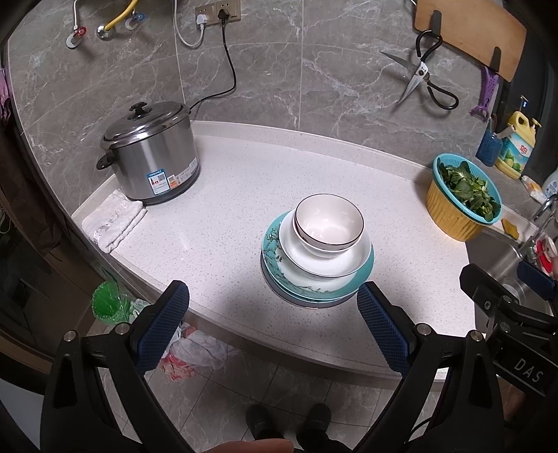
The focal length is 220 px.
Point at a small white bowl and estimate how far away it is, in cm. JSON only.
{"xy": [328, 222], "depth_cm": 45.6}
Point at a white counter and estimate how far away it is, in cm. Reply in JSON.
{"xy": [226, 194], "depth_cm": 65.9}
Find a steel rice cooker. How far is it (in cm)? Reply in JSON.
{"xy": [151, 153], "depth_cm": 51.0}
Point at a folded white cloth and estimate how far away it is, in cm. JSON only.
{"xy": [113, 221], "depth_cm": 55.6}
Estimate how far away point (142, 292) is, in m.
0.99
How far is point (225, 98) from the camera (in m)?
0.80
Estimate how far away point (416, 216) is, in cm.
59.9
